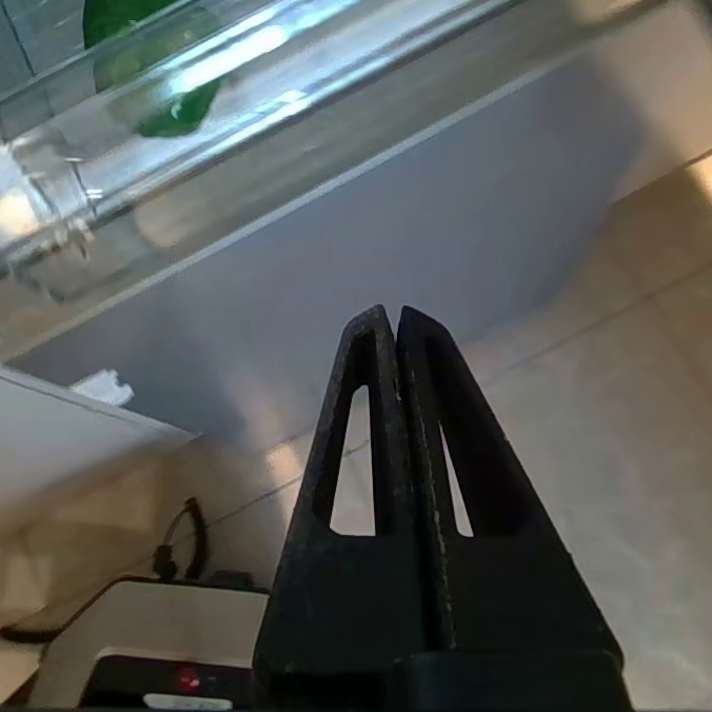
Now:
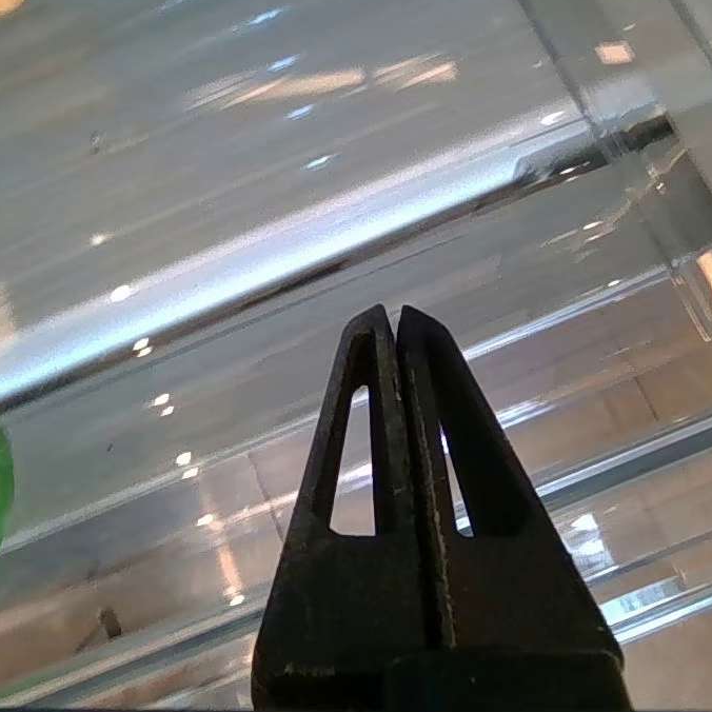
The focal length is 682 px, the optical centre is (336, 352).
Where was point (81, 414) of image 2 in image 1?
[284, 162]
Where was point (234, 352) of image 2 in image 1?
[379, 114]
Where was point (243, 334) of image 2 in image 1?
[384, 102]
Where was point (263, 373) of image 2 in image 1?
[399, 125]
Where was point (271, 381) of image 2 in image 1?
[404, 130]
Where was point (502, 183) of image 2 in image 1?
out of view
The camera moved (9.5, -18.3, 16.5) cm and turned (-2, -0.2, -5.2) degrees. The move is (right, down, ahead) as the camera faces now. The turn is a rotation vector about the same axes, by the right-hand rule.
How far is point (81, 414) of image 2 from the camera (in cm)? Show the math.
Match in image 1: (284, 162)
Lens distortion: small
Corrected for the turn = (284, 162) rotated by (2, 0.2, 5.2) degrees = (305, 132)
Parallax in y = 132 − 414 = -282 px
Pixels from centre = 132 − 352 = -220 px
Depth = (focal length × move down − pixels from centre × move ahead) / parallax = (682 × (-18.3) − (-220) × 16.5) / (-282) = (-12480.6 − (-3630)) / (-282) = -8850.6 / (-282) = 31.4 cm
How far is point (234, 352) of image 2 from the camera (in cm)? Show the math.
Match in image 1: (379, 114)
Lens distortion: small
Corrected for the turn = (379, 114) rotated by (2, 0.2, 5.2) degrees = (405, 92)
Parallax in y = 92 − 352 = -260 px
Pixels from centre = 92 − 352 = -260 px
Depth = (focal length × move down − pixels from centre × move ahead) / parallax = (682 × (-18.3) − (-260) × 16.5) / (-260) = (-12480.6 − (-4290)) / (-260) = -8190.6 / (-260) = 31.5 cm
